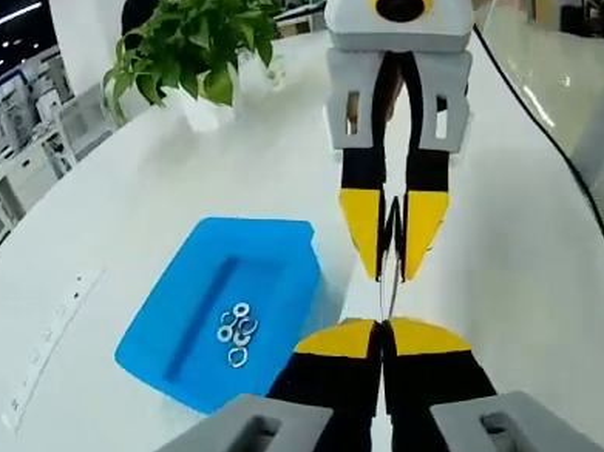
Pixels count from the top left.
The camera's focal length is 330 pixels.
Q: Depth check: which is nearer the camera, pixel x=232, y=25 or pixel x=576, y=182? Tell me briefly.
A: Pixel x=576, y=182 is the nearer one.
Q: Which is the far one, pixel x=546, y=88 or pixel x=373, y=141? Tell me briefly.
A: The farther one is pixel x=546, y=88.
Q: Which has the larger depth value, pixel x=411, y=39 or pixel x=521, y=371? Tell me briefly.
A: Pixel x=521, y=371, it's more distant.
